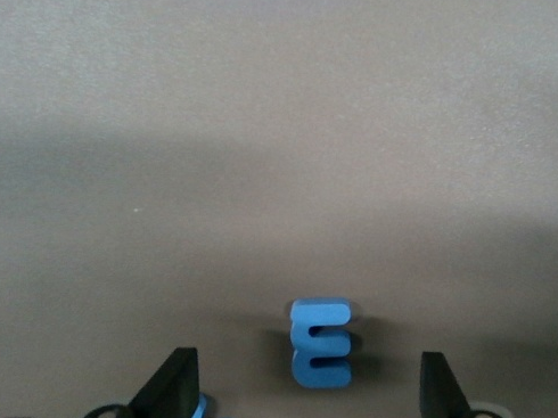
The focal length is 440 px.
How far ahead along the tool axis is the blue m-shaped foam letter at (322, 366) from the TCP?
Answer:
1.5 cm
